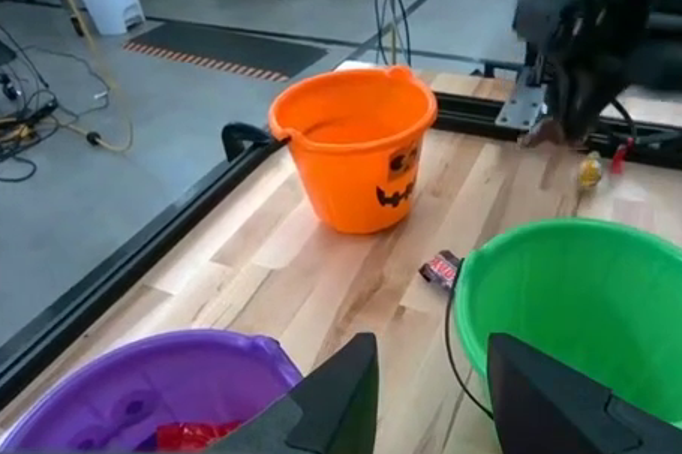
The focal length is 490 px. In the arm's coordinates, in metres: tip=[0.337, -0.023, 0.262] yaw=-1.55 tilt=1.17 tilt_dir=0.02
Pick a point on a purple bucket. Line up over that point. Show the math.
Purple bucket: pixel (200, 375)
Going straight down, the gripper lands: below the image
Gap right in the image ≈ -0.130 m
Gap up in the image ≈ 0.110 m
Image right, in the arm's axes = (cos(yaw), sin(yaw)) = (cos(-1.55), sin(-1.55)) = (0.021, -1.000)
Image up, in the arm's axes = (-sin(yaw), cos(yaw)) = (1.000, 0.021)
Move = gap right * image right + gap up * image up = -0.130 * (0.021, -1.000) + 0.110 * (1.000, 0.021) = (0.107, 0.132) m
Goal = tip + move = (0.337, -0.023) + (0.107, 0.132) = (0.444, 0.109) m
Distance to move = sqrt(0.107^2 + 0.132^2) = 0.170 m
Lined up to begin with (within 0.02 m)? 0.170 >= 0.02, so no
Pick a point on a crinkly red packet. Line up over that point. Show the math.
Crinkly red packet: pixel (180, 436)
Going straight down, the gripper lands: below the image
Gap right in the image ≈ -0.153 m
Gap up in the image ≈ 0.094 m
Image right, in the arm's axes = (cos(yaw), sin(yaw)) = (cos(-1.55), sin(-1.55)) = (0.021, -1.000)
Image up, in the arm's axes = (-sin(yaw), cos(yaw)) = (1.000, 0.021)
Move = gap right * image right + gap up * image up = -0.153 * (0.021, -1.000) + 0.094 * (1.000, 0.021) = (0.091, 0.155) m
Goal = tip + move = (0.337, -0.023) + (0.091, 0.155) = (0.428, 0.132) m
Distance to move = sqrt(0.091^2 + 0.155^2) = 0.180 m
Lined up to begin with (within 0.02 m)? 0.180 >= 0.02, so no
